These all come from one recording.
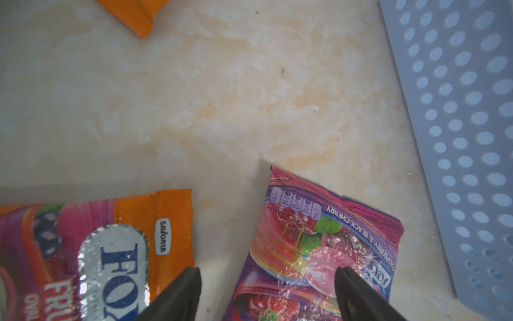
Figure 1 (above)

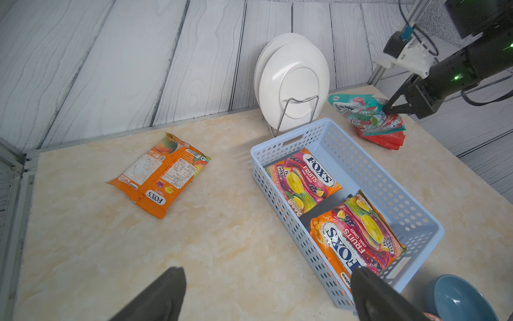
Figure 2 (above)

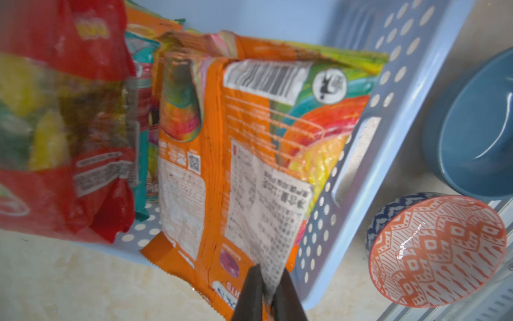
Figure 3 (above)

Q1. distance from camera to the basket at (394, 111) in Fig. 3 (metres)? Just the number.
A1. 0.115

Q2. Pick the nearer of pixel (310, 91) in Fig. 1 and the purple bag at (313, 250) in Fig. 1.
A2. purple bag at (313, 250) in Fig. 1

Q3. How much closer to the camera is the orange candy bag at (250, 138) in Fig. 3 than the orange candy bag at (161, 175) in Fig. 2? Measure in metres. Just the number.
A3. 0.308

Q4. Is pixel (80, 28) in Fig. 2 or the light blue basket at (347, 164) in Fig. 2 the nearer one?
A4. pixel (80, 28) in Fig. 2

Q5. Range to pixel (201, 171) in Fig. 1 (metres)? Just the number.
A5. 0.138

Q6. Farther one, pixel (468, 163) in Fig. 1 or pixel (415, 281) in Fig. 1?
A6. pixel (415, 281) in Fig. 1

